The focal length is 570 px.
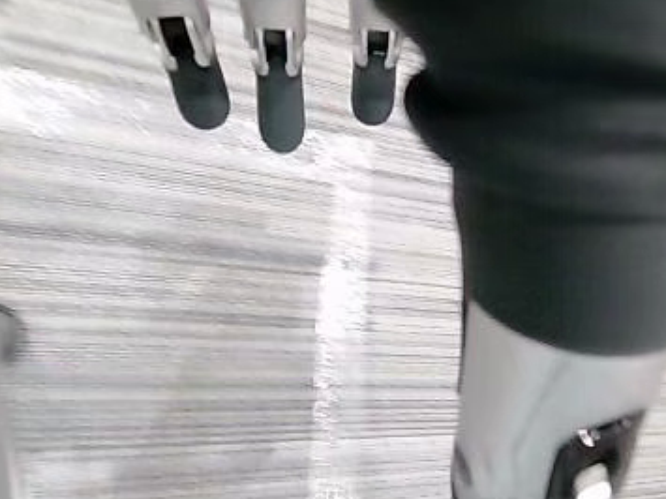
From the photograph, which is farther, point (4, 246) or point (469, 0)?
point (4, 246)

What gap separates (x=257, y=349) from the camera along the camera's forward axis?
0.585 m

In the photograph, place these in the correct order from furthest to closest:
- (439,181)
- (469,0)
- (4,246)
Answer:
(439,181), (4,246), (469,0)

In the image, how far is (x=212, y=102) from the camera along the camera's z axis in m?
0.170

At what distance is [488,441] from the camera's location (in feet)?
0.275

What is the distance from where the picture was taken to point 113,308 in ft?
1.780

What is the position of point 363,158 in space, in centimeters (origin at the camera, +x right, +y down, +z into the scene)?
(3.5, -10.5, 64.7)

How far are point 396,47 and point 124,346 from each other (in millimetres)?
472

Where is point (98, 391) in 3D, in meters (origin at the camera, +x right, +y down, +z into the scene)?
(-0.210, 0.127, 0.531)

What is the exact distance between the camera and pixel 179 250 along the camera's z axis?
56.7cm

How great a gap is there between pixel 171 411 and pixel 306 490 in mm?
161

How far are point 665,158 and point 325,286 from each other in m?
0.563

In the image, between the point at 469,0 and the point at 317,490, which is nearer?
the point at 469,0

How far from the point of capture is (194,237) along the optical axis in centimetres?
57.3

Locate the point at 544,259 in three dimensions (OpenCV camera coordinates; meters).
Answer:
(0.024, 0.001, 0.064)

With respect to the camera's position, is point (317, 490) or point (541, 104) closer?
point (541, 104)

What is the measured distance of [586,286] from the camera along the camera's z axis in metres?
0.063

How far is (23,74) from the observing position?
534 millimetres

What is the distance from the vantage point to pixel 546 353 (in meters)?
0.069

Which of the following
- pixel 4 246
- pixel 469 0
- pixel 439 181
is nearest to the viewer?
pixel 469 0

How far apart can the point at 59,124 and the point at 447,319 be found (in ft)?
1.484

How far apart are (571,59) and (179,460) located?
56.6 cm

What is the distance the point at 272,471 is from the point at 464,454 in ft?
1.734
